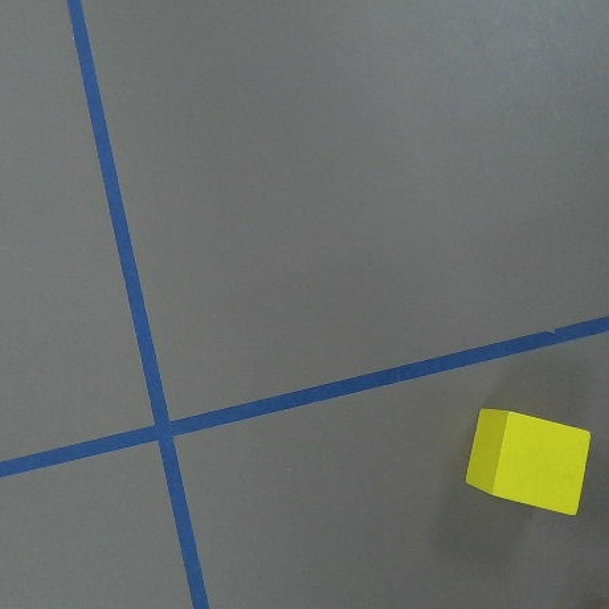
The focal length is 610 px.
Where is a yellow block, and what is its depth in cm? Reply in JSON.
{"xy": [527, 460], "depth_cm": 35.6}
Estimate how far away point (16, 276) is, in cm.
42.4
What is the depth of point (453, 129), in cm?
43.3
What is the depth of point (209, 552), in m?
0.400
